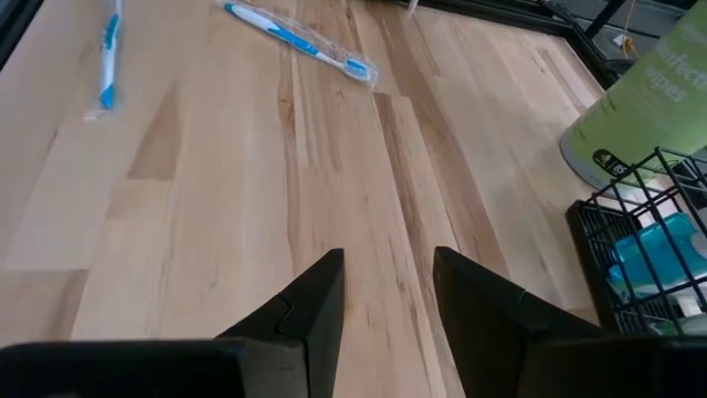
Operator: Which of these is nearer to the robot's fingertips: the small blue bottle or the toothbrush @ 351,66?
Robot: the small blue bottle
